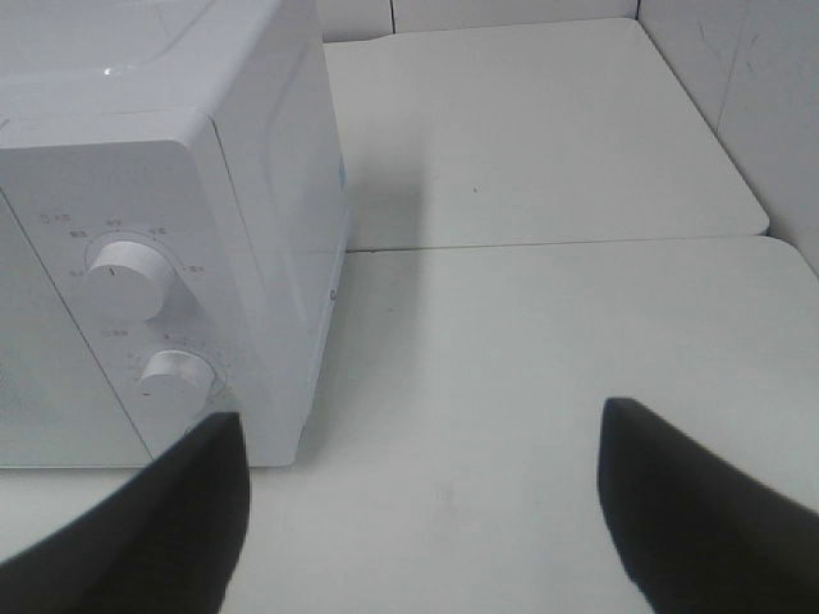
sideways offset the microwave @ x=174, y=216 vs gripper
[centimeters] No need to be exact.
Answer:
10 left
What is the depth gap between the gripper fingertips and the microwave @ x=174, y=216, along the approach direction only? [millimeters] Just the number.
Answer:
163
